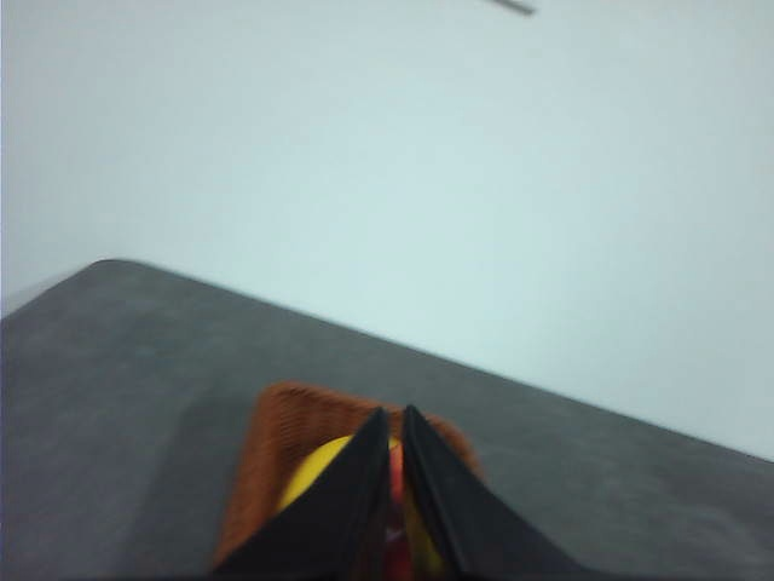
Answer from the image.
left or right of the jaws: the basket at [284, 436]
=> Left, judging by the image.
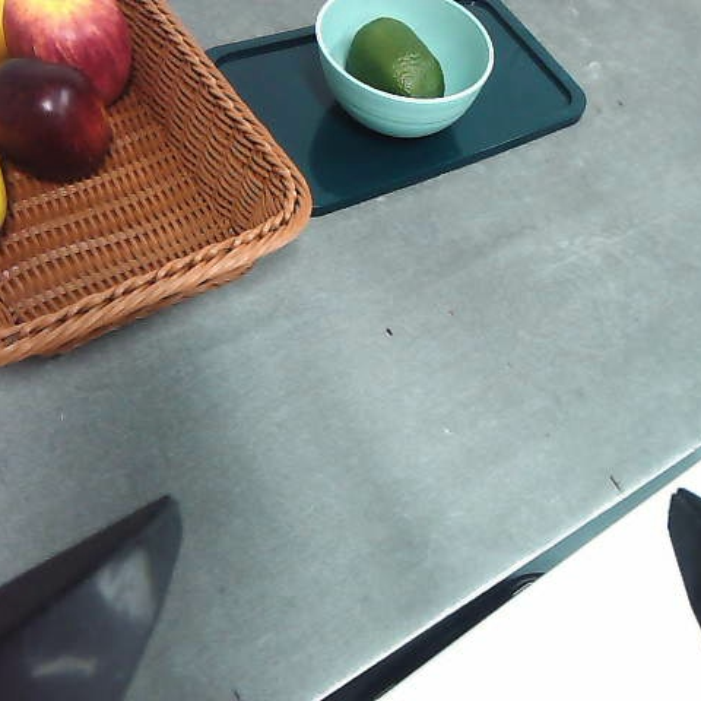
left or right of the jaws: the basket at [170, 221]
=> Left, judging by the image.
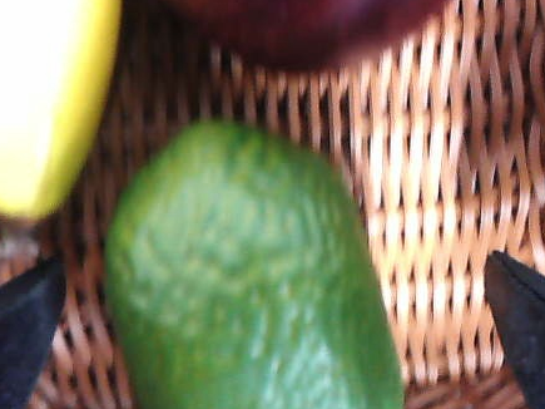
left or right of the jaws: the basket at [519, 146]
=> Right, judging by the image.
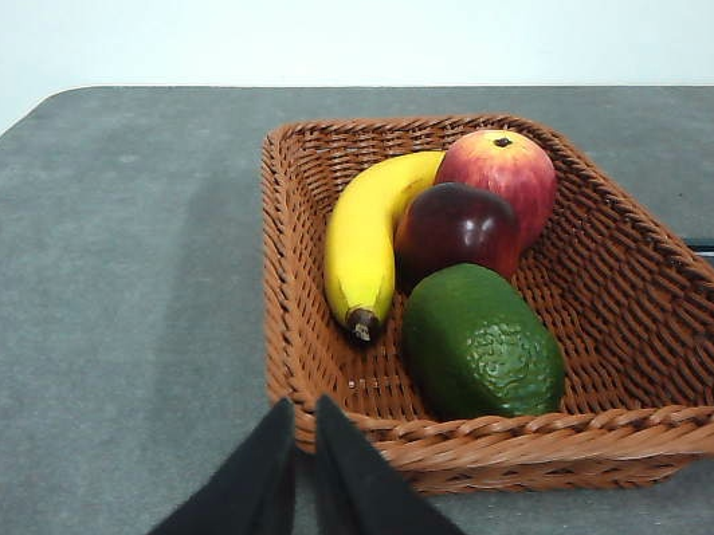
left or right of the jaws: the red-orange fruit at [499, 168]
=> Right, judging by the image.
